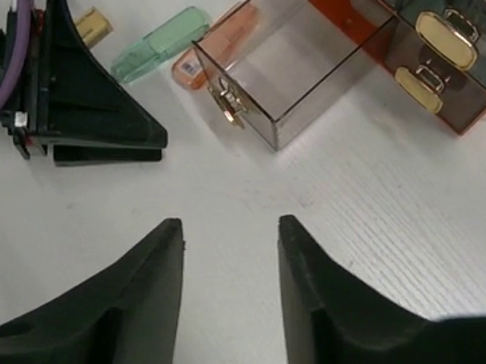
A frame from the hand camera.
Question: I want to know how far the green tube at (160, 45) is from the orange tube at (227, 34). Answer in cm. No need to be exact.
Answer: 5cm.

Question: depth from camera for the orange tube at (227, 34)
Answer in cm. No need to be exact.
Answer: 40cm.

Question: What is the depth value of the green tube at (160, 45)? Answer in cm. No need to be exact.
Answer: 41cm.

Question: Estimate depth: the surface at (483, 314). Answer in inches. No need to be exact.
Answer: 14in.

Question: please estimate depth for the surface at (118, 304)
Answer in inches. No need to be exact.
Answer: 3in.

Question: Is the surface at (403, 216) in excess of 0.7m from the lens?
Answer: No.

